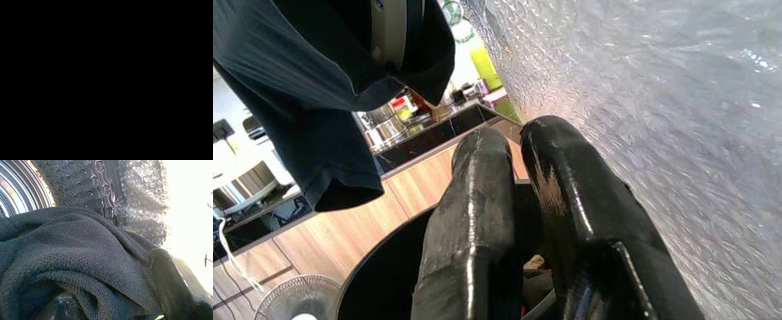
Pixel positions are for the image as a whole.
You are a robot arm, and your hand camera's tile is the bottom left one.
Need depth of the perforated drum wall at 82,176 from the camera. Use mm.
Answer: Looks like 310mm.
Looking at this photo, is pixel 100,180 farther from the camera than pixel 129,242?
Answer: Yes.
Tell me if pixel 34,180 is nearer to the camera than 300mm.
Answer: No.
